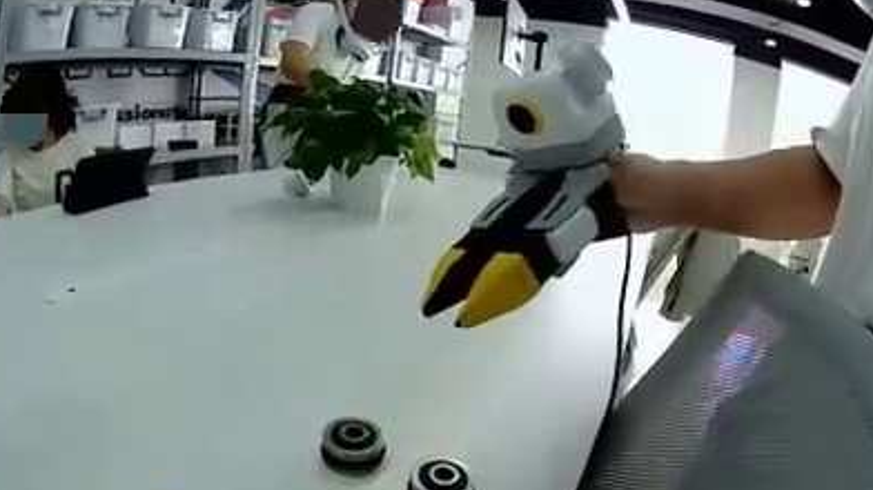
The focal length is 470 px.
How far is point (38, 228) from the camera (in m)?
0.683
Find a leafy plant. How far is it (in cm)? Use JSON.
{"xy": [341, 125], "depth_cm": 90.2}
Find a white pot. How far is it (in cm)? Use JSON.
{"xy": [361, 192], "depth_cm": 97.7}
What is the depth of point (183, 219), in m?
0.818
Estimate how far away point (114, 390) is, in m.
0.325
